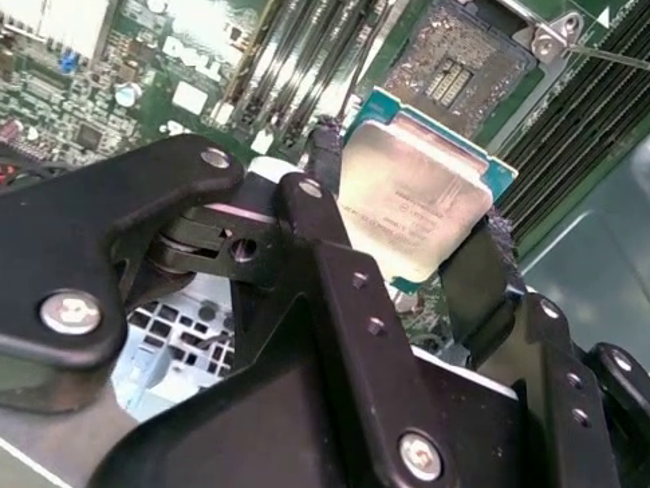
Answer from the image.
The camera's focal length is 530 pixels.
What's the depth to pixel (221, 3)? Reply in plain English.
From the lens, pixel (221, 3) is about 22.0 centimeters away.
What distance is the cpu located at (416, 191) from the camera at? Reply in plain English.
The z-distance from the camera to the cpu located at (416, 191) is 14.1 centimeters.
camera to pixel (197, 118) distance pls
Reply in plain English.
The estimated depth of pixel (197, 118) from the camera is 25.3 centimeters.
How far away from the viewer does pixel (140, 183) sit? Reply in plain English.
From the look of it, pixel (140, 183) is 8.8 centimeters from the camera.
How far is pixel (173, 138) from where the picture was taken? Reply in plain English.
The depth of pixel (173, 138) is 10.3 centimeters.
Where along the depth axis is pixel (312, 174), counting from the camera? Reply in plain English.
The photo places pixel (312, 174) at a depth of 12.2 centimeters.
Can you tell how far pixel (237, 189) is from the camera? Reply in plain English.
Seen from the camera, pixel (237, 189) lies at a depth of 10.7 centimeters.
camera to pixel (595, 359) distance pls
Reply in plain English.
From the lens, pixel (595, 359) is about 10.9 centimeters away.
